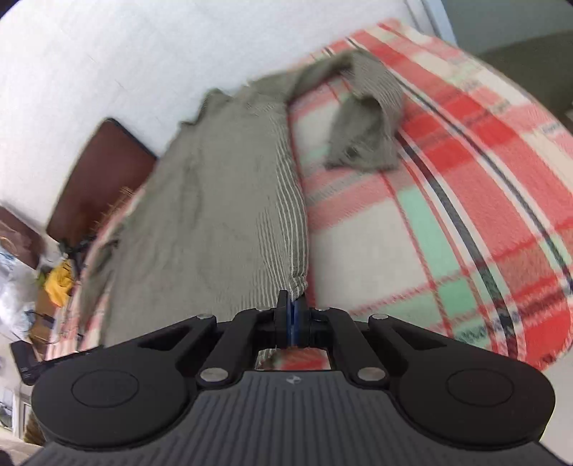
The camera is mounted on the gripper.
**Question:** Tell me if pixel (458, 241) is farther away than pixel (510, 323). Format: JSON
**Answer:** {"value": true}

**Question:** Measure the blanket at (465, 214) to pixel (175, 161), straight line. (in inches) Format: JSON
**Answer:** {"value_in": 22.6}

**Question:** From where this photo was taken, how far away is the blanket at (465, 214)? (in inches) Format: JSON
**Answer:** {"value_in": 5.7}

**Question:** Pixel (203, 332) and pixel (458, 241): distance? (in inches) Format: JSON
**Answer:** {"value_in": 5.8}

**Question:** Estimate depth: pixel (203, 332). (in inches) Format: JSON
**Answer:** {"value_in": 3.0}

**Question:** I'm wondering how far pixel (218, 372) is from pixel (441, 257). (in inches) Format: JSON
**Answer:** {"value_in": 5.5}

